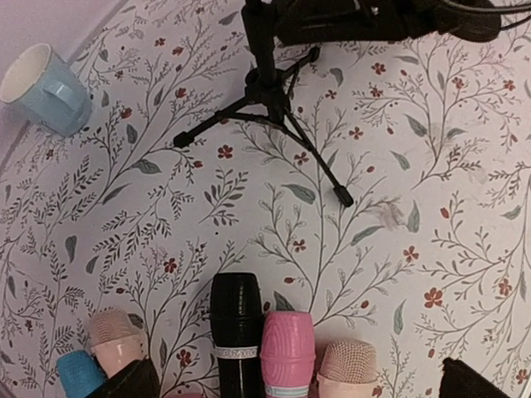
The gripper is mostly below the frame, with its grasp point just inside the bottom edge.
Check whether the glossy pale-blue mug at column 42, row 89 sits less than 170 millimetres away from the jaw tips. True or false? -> False
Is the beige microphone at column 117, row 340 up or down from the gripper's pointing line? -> Down
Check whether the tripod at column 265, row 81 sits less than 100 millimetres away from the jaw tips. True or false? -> False
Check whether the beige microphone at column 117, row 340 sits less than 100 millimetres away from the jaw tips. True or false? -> False
